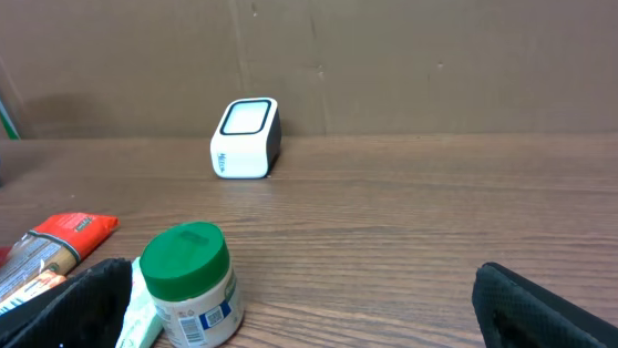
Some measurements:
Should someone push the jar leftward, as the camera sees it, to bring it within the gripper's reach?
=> no
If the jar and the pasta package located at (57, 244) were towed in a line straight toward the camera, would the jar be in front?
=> yes
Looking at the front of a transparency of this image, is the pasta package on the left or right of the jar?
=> left
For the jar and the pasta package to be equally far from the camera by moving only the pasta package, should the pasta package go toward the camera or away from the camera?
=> toward the camera
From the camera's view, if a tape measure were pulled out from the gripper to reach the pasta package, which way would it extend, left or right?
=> left
